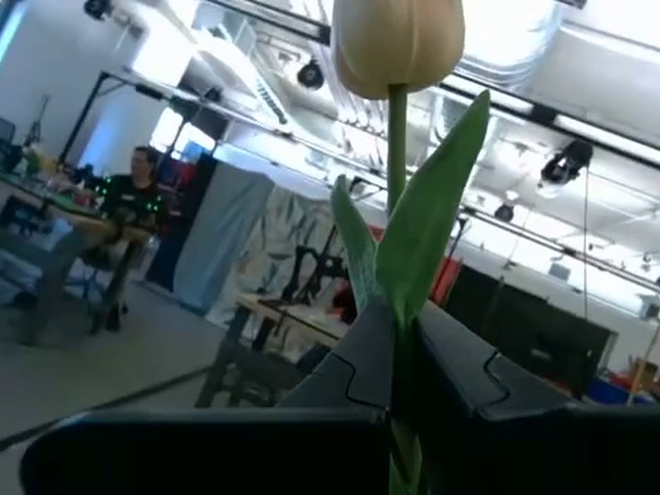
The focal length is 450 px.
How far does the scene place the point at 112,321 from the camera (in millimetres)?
3684

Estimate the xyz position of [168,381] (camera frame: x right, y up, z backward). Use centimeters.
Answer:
(-110.0, -92.1, -317.1)

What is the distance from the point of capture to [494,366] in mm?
68

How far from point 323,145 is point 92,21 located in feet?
7.742

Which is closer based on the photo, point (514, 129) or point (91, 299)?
point (91, 299)

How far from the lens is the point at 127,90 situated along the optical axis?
13.109 feet

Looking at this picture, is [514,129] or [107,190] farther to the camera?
[514,129]

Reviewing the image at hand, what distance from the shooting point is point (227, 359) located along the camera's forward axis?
9.032ft

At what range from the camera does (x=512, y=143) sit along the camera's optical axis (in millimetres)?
4277

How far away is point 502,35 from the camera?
2400mm

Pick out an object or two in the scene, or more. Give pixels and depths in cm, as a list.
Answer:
- pale tulip [399,40]: 10.6 cm

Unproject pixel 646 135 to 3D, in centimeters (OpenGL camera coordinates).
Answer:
(233.4, 82.5, -308.7)

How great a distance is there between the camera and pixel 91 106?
12.576 ft

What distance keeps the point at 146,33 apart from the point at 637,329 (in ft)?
18.408

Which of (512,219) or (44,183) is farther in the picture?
(512,219)

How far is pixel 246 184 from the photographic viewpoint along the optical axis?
16.717ft

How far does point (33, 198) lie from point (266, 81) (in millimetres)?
2494
